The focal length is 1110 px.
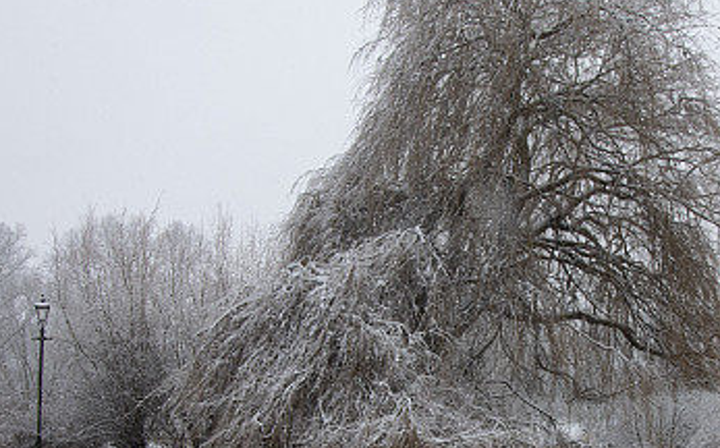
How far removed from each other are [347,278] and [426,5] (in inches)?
200

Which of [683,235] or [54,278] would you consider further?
[54,278]

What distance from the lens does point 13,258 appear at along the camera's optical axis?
57824 millimetres

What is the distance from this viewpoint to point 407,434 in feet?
54.0

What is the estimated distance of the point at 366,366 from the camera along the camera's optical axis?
18130 millimetres

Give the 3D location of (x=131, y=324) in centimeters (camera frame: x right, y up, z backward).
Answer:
(-644, -288, -3209)

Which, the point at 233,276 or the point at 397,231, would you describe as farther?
the point at 233,276

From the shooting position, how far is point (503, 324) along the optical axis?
66.4ft

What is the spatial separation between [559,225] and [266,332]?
577 cm

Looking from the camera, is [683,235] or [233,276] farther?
[233,276]

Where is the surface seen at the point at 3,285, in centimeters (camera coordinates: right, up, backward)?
(-1711, -302, -5518)

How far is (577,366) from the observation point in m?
20.6

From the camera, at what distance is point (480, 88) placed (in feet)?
65.3

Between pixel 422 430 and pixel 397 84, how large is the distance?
6658mm

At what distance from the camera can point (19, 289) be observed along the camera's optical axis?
55.5 metres

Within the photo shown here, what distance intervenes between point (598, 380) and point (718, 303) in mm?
2841

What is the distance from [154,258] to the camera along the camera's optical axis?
3433 cm

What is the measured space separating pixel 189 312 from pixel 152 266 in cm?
214

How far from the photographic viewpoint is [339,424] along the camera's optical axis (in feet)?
57.2

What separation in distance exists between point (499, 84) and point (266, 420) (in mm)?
7031

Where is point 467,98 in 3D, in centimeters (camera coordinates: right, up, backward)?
(195, 225, -1995)
